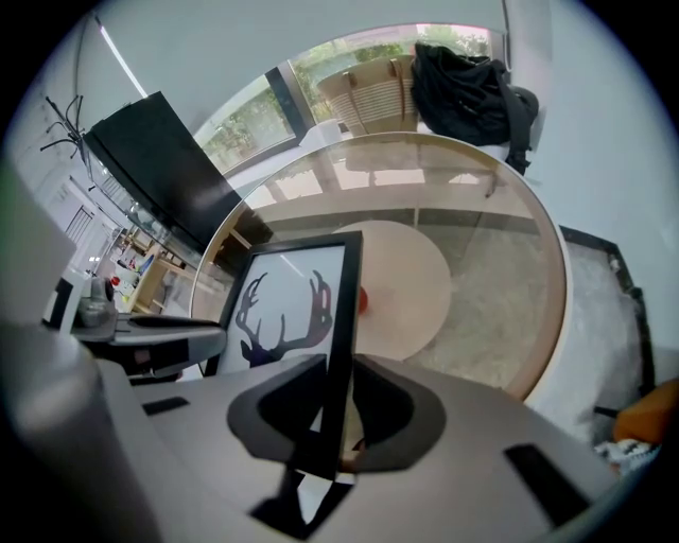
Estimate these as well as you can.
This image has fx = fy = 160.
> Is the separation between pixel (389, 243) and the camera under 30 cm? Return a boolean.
false
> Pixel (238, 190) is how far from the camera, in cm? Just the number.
69.4
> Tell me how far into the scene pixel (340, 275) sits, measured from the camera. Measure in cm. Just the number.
13.2
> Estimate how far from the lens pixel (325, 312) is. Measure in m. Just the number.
0.124
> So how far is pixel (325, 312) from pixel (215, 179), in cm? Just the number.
88.5
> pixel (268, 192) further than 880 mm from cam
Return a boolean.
false
